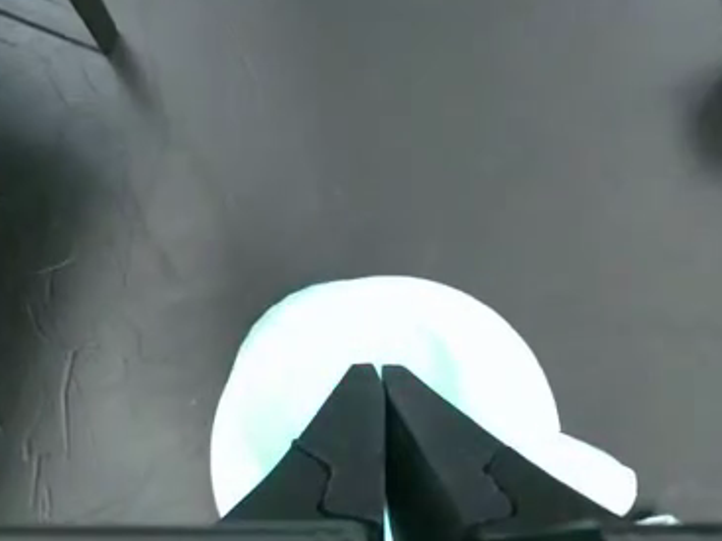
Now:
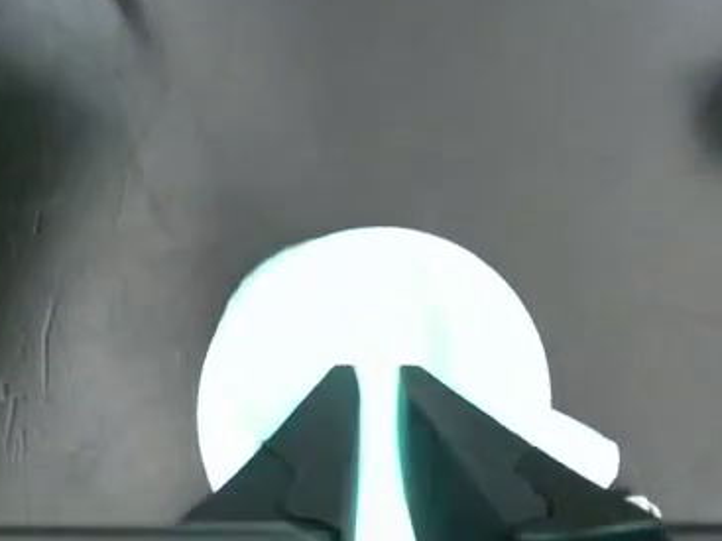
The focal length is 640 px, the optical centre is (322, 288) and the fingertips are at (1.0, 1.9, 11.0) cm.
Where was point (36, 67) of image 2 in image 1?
[40, 133]
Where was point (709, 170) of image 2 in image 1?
[707, 182]
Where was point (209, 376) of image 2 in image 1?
[220, 420]
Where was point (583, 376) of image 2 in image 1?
[586, 398]
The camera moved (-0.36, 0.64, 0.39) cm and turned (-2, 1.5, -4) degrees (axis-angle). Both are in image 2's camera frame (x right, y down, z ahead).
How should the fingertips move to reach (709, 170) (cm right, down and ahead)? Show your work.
Match in image 1: (707, 182)
Lens distortion: small, but the shift is too small to rely on once the turn is undone
Depth by eye ≈ 25.8 cm
Right of the camera ≈ 15.8 cm
Down from the camera ≈ -4.8 cm
Offset = (right, down, depth) − fingertips = (15.8, -4.8, 25.8) − (1.0, 1.9, 11.0) = (14.8, -6.7, 14.8) cm
Is that point where the fingertips would close? no
